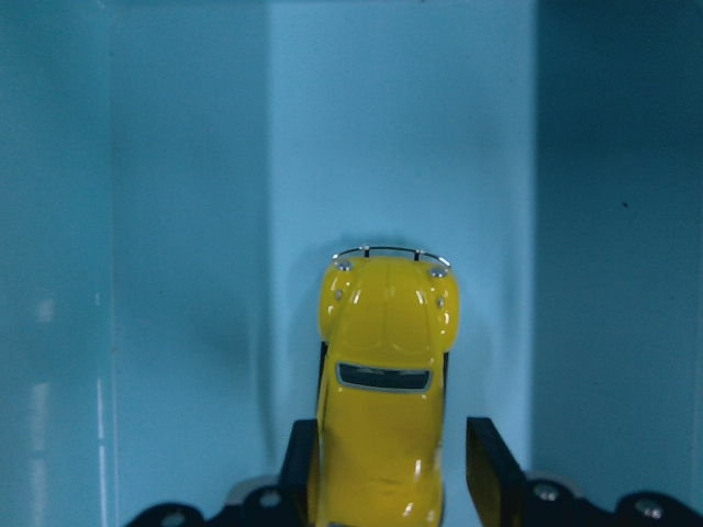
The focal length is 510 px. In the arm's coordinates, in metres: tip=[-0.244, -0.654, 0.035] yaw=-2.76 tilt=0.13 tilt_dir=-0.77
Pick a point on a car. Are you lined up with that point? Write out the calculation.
Car: pixel (385, 373)
Going straight down, the gripper lands at: (392, 450)
Offset right in the image: about -0.002 m
Offset up in the image: about 0.025 m
Image right, in the arm's axes = (cos(yaw), sin(yaw)) = (cos(-2.76), sin(-2.76)) = (-0.928, -0.372)
Image up, in the arm's axes = (-sin(yaw), cos(yaw)) = (0.372, -0.928)
Move = offset right * image right + offset up * image up = -0.002 * (-0.928, -0.372) + 0.025 * (0.372, -0.928) = (0.011, -0.022) m
Target = tip + move = (-0.244, -0.654) + (0.011, -0.022) = (-0.233, -0.676) m
Distance to move = sqrt(0.011^2 + (-0.022)^2) = 0.025 m
Lined up (within 0.02 m)? 0.025 >= 0.02, so no
